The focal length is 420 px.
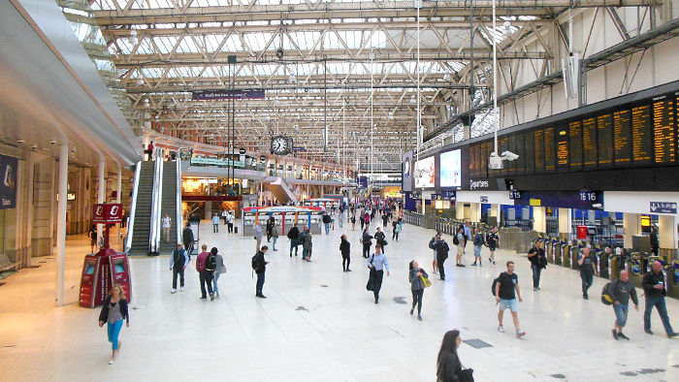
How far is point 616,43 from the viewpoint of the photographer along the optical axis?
13453 mm

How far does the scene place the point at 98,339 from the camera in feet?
22.4

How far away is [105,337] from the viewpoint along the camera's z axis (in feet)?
22.7

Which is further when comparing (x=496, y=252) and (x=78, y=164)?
(x=78, y=164)

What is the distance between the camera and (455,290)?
10.2 meters

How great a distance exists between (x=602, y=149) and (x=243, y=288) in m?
10.3

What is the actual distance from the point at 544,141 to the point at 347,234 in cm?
1332

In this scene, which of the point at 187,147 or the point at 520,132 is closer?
the point at 520,132

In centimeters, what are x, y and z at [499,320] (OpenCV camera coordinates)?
(273, 221, 714)

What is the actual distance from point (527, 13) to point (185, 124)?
37.5 m

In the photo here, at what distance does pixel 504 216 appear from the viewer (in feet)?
86.2

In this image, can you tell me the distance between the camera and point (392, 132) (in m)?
51.0

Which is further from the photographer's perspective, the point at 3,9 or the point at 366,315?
the point at 366,315

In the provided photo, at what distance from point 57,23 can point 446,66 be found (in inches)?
880

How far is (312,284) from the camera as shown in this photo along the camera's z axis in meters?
10.8

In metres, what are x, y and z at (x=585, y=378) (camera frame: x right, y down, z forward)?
(3.08, 2.35, 5.24)

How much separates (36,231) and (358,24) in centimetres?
1547

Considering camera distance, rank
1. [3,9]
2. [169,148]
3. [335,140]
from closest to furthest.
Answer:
[3,9] < [169,148] < [335,140]

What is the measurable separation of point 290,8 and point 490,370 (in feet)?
44.2

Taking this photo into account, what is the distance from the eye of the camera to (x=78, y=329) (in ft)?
24.3

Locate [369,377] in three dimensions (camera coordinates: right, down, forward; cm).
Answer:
(37, 235, 526)

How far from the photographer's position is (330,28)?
18.0m

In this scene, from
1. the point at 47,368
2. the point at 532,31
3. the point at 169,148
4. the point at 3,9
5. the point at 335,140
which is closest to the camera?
the point at 3,9
